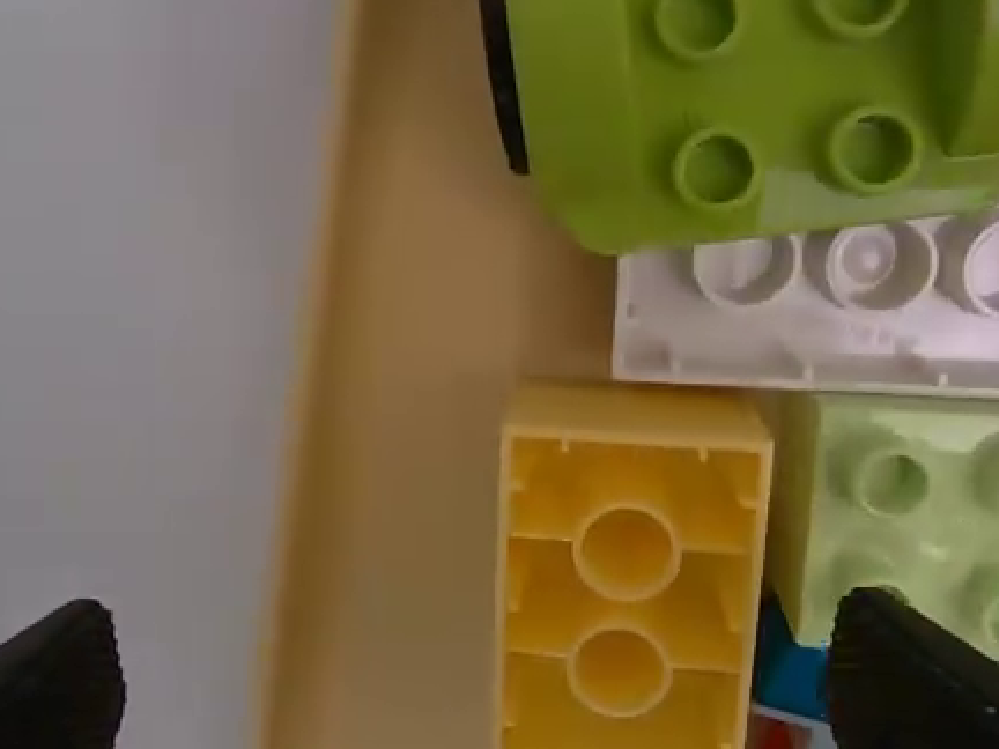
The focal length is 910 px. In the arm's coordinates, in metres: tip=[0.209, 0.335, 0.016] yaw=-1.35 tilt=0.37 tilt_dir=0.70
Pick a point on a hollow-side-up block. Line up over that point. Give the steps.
Hollow-side-up block: at (625, 588)
Where the gripper would land: (507, 556)
Error right in the image: about 0.016 m
Error up in the image: about -0.004 m
Image right, in the arm's axes = (cos(yaw), sin(yaw)) = (cos(-1.35), sin(-1.35)) = (0.219, -0.976)
Image up, in the arm's axes = (-sin(yaw), cos(yaw)) = (0.976, 0.219)
Move = error right * image right + error up * image up = 0.016 * (0.219, -0.976) + (-0.004) * (0.976, 0.219) = (0.000, -0.016) m
Goal = tip + move = (0.209, 0.335) + (0.000, -0.016) = (0.209, 0.319) m
Length of the move = sqrt(0.000^2 + (-0.016)^2) = 0.016 m
Already lined up (within 0.02 m)? 0.016 < 0.02, so yes
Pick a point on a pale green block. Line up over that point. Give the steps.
Pale green block: at (942, 528)
Where the gripper would land: (507, 556)
Error right in the image: about 0.055 m
Error up in the image: about 0.004 m
Image right, in the arm's axes = (cos(yaw), sin(yaw)) = (cos(-1.35), sin(-1.35)) = (0.219, -0.976)
Image up, in the arm's axes = (-sin(yaw), cos(yaw)) = (0.976, 0.219)
Move = error right * image right + error up * image up = 0.055 * (0.219, -0.976) + 0.004 * (0.976, 0.219) = (0.016, -0.053) m
Goal = tip + move = (0.209, 0.335) + (0.016, -0.053) = (0.225, 0.282) m
Length of the move = sqrt(0.016^2 + (-0.053)^2) = 0.055 m
Already lined up (within 0.02 m)? 0.055 >= 0.02, so no
